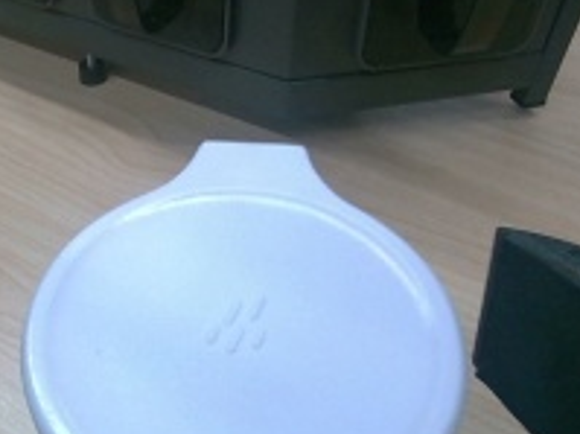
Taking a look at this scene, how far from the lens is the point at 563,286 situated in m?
0.091

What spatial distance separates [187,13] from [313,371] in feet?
0.783

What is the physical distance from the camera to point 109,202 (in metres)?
0.302

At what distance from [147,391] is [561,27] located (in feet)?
0.969

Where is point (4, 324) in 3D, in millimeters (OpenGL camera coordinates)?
(-118, -45, -246)

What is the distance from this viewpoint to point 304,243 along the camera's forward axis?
0.109m

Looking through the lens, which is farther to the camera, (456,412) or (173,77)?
(173,77)

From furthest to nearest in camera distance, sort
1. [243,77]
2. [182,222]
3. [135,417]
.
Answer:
[243,77]
[182,222]
[135,417]

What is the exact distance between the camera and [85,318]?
0.094 metres

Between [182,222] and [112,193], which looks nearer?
[182,222]

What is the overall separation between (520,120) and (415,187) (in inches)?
3.37

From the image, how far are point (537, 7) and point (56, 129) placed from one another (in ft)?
0.800

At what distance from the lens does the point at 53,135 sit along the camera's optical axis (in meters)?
0.338

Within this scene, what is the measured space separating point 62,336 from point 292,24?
213 millimetres

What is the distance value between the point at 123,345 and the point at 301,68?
0.220 metres

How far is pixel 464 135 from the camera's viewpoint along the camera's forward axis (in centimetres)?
35.9

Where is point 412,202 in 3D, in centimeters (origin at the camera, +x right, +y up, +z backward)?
(5.6, 0.7, -31.9)

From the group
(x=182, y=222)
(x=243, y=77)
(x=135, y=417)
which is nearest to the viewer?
(x=135, y=417)

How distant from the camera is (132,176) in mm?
317

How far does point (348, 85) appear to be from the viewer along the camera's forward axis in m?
0.308

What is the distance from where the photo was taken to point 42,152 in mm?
326

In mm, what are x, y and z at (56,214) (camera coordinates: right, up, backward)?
(-113, 1, -294)

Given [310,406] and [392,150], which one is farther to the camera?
[392,150]
